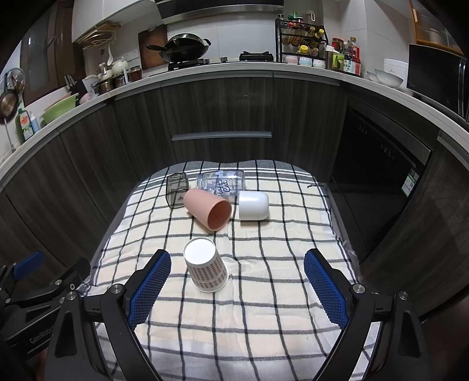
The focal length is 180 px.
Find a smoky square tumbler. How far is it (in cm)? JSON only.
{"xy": [177, 190], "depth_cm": 44.0}
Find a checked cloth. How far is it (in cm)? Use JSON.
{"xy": [263, 293], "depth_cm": 29.3}
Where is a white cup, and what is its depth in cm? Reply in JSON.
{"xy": [253, 205], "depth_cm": 38.6}
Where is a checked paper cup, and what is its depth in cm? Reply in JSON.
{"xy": [205, 265], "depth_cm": 25.1}
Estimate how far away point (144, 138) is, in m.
1.00
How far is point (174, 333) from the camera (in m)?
0.24
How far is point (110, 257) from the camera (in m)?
0.35
